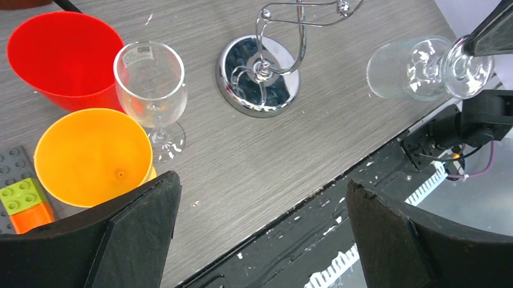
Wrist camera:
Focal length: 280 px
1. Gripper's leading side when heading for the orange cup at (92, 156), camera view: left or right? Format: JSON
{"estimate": "left"}
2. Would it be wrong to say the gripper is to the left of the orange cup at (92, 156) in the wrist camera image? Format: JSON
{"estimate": "yes"}
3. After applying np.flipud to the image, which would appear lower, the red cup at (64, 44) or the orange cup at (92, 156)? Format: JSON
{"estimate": "the red cup"}
